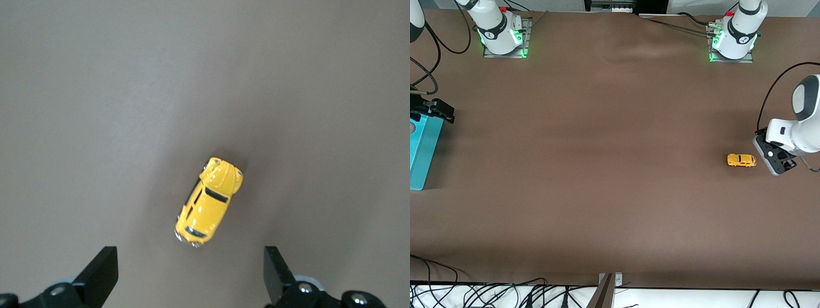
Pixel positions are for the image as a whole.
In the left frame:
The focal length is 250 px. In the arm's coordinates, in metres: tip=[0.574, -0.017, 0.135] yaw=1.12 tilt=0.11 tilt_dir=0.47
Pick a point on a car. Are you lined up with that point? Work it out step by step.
Car: pixel (208, 203)
Spot straight below the gripper: (188, 190)
Error right in the image ≈ 0.023 m
Error up in the image ≈ -0.008 m
Image right, in the arm's axes = (cos(yaw), sin(yaw)) = (cos(1.12), sin(1.12)) = (0.436, 0.900)
Image up, in the arm's axes = (-sin(yaw), cos(yaw)) = (-0.900, 0.436)
Move = error right × image right + error up × image up = 0.023 × (0.436, 0.900) + (-0.008) × (-0.900, 0.436) = (0.017, 0.017) m
Target = tip + move = (0.574, -0.017) + (0.017, 0.017) = (0.591, 0.000) m
Length of the move = √(0.017² + 0.017²) = 0.024 m
Lined up (within 0.02 m)? 0.024 ≥ 0.02, so no
